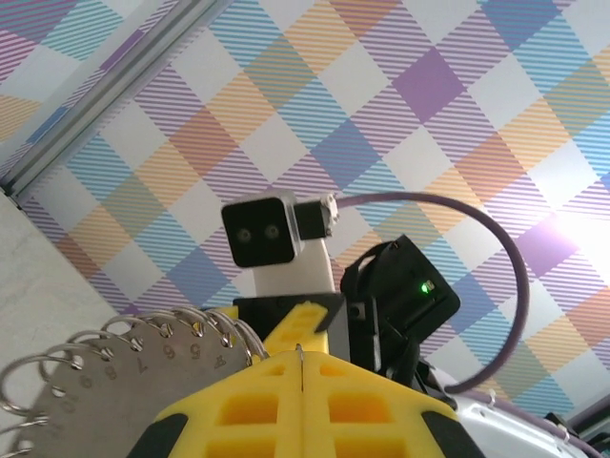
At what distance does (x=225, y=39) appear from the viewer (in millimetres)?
619

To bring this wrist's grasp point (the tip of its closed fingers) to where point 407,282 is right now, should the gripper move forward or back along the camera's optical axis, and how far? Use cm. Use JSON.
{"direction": "forward", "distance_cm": 17.6}

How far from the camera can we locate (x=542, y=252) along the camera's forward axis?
0.664 m

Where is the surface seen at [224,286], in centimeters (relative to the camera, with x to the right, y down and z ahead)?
(-14.1, 10.6, 70.3)

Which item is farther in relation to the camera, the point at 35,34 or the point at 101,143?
the point at 101,143

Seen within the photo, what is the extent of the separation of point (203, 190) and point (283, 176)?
0.480 feet

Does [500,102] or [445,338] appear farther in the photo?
[445,338]

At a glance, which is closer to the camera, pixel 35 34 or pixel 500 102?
pixel 35 34

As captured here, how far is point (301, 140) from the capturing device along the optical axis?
64.7 centimetres

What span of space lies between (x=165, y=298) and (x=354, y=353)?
58.0cm

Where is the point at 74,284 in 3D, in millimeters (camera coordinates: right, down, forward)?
(-365, 88, 602)

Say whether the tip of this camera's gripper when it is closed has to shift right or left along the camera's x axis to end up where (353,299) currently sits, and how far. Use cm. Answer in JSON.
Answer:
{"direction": "right", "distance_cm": 3.8}

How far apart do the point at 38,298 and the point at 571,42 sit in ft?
2.955

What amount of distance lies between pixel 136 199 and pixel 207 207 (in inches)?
5.13

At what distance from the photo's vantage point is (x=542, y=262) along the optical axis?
2.193 feet

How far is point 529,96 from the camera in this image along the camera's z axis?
2.006 ft

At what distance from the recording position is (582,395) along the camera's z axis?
718 mm

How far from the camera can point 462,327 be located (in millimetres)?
701

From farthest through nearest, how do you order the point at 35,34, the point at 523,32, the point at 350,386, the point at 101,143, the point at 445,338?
the point at 445,338, the point at 101,143, the point at 523,32, the point at 35,34, the point at 350,386

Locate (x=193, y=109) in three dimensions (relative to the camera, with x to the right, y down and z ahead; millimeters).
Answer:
(-182, -208, 643)

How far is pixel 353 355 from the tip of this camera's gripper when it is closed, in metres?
0.126

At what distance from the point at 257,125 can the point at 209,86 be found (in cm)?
10.5

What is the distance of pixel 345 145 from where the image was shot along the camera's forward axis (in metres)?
0.644

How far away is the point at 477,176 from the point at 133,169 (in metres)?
0.604

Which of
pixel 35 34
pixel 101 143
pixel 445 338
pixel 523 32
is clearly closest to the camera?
pixel 35 34

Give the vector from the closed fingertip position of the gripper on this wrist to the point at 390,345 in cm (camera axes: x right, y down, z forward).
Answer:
(6.8, 5.2, 18.9)

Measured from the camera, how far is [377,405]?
0.071m
